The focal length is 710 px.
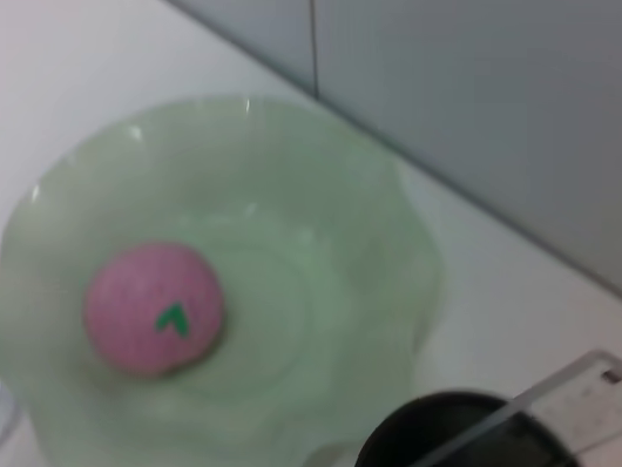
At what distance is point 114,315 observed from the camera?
334 mm

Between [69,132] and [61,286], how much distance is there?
0.14 m

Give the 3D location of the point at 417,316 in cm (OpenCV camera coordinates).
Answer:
(5.0, 3.9, 33.6)

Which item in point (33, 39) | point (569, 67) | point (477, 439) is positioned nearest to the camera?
point (477, 439)

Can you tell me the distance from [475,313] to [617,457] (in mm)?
97

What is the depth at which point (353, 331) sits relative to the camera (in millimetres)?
371

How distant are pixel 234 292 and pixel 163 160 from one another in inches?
3.28

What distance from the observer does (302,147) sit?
1.283ft

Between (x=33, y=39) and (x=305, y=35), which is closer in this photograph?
(x=305, y=35)

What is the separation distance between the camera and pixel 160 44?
0.50 m

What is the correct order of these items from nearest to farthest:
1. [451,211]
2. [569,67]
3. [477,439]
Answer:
[477,439] → [569,67] → [451,211]

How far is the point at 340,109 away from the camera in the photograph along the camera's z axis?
1.507ft

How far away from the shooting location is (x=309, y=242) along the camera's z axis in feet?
1.32

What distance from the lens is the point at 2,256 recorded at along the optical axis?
348mm

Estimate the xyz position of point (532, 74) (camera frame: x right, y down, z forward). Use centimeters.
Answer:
(10.1, -7.3, 32.9)

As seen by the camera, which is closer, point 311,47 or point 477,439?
point 477,439

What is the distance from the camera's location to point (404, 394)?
312 millimetres

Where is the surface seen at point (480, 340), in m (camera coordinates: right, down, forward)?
(0.090, 0.057, 0.378)

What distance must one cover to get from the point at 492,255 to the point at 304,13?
0.581 ft

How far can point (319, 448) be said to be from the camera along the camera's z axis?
289 mm

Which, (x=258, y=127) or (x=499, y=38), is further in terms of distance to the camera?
(x=258, y=127)

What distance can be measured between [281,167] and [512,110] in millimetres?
127

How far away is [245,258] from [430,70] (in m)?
0.14
